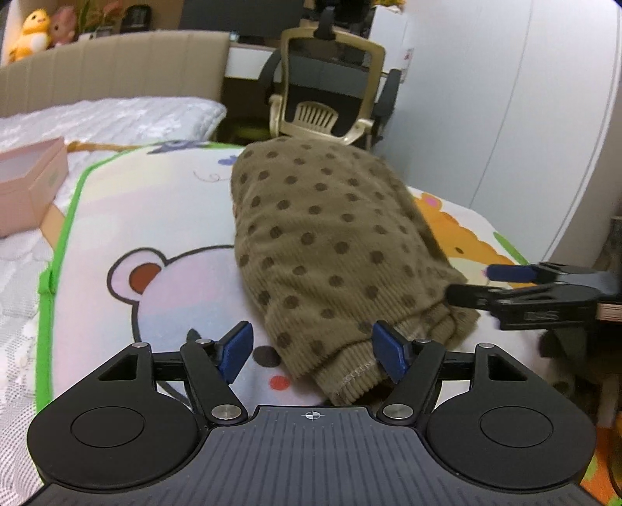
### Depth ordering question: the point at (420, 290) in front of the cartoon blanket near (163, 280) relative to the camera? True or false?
True

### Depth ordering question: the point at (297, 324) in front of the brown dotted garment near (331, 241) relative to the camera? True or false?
True

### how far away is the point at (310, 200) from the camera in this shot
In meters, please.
That's 0.213 meters.

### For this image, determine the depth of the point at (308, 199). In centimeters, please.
Its depth is about 21.4 centimeters.

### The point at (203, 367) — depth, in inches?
Roughly 3.2 inches.

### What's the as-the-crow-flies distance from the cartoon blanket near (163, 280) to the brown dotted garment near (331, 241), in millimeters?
Close to 136 millimeters.

